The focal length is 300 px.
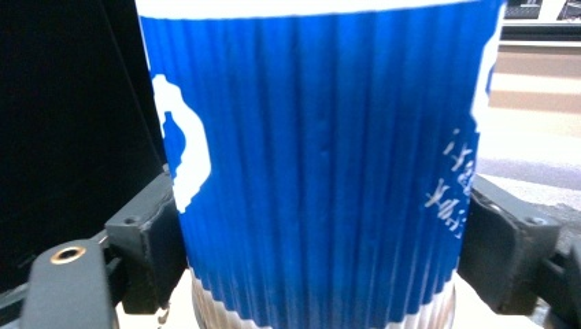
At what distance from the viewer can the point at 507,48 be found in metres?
1.126

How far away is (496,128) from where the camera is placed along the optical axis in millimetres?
1284

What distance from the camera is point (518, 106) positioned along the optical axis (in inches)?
47.64

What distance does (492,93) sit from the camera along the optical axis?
122.4 cm

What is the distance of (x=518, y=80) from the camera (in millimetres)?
1164

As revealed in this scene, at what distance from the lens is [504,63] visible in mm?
1152

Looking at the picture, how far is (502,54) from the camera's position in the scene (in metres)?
1.140

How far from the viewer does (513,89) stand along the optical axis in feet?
3.901

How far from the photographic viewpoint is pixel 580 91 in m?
1.114
